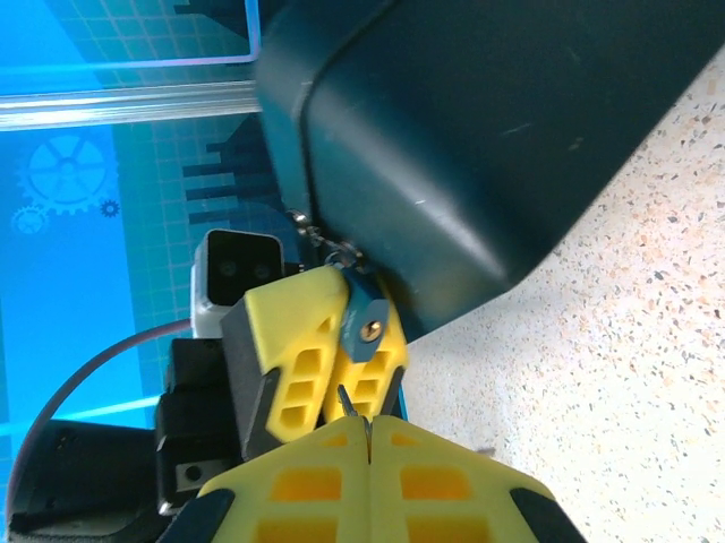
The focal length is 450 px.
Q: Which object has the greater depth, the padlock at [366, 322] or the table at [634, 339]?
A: the table
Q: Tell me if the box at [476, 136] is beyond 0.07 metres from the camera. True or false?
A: true
